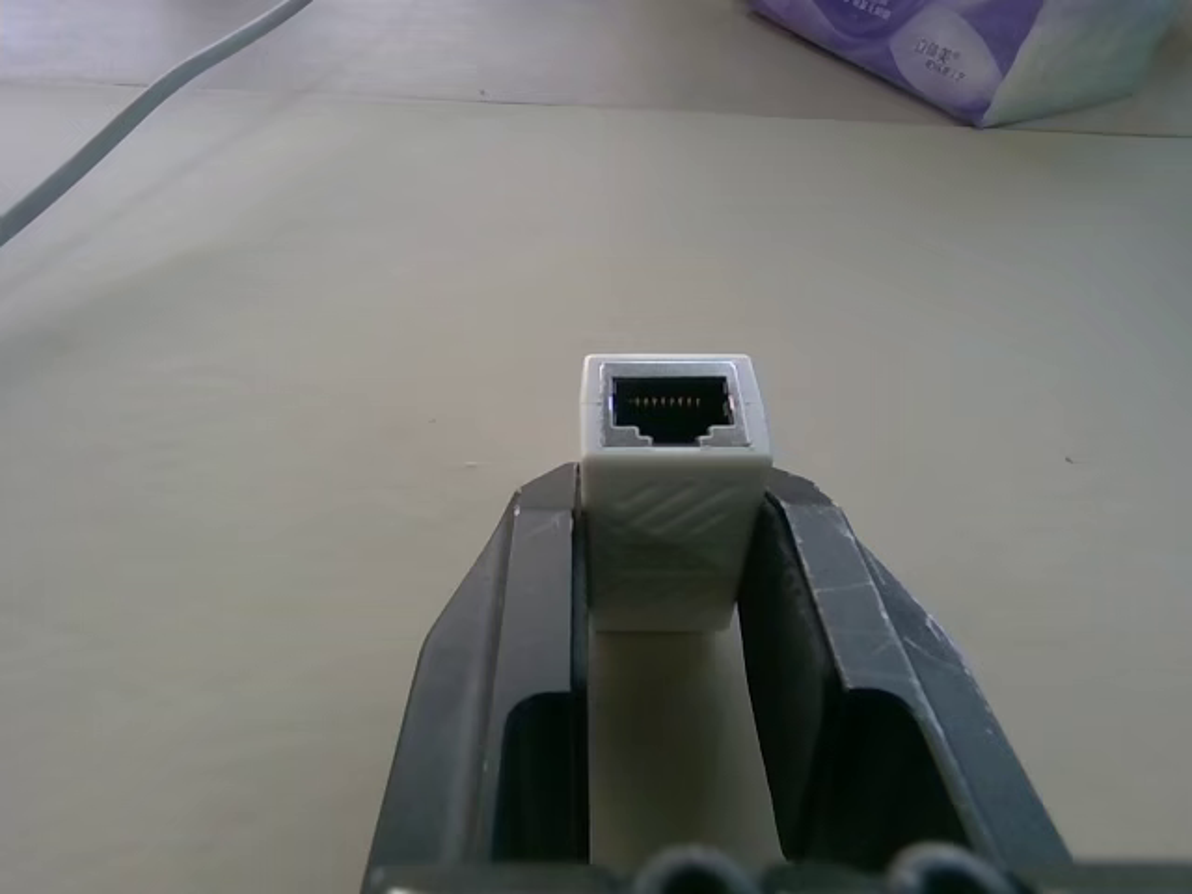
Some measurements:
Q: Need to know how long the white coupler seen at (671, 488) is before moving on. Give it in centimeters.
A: around 3.5 cm
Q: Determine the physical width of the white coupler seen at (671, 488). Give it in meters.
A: around 0.020 m
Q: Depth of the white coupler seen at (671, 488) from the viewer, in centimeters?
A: around 8.1 cm
